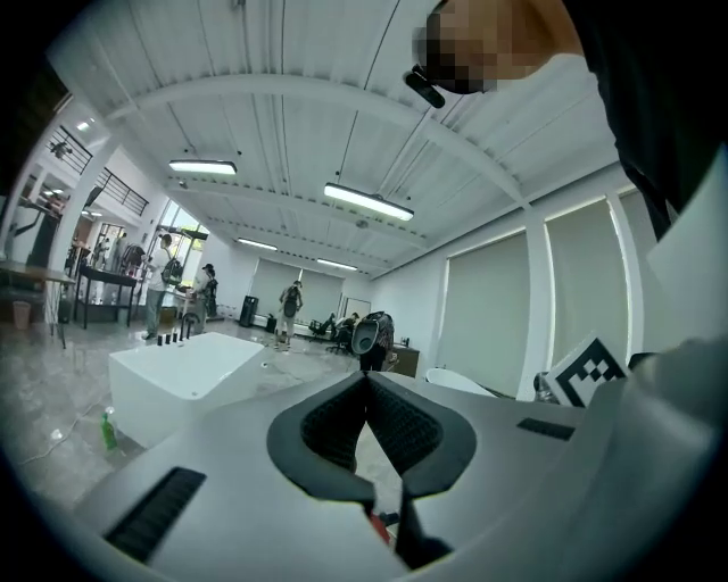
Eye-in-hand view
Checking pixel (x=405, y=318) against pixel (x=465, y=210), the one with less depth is pixel (x=465, y=210).
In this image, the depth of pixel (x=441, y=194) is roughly 2.03 m.
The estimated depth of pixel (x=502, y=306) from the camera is 1.92 m.
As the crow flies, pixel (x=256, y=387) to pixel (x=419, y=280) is 3.47 m.
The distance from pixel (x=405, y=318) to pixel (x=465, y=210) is 2.52 m.
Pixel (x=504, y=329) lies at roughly 1.82 m from the camera.
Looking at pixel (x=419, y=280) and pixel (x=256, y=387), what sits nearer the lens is pixel (x=256, y=387).
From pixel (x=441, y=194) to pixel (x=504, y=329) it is 1.95 m.
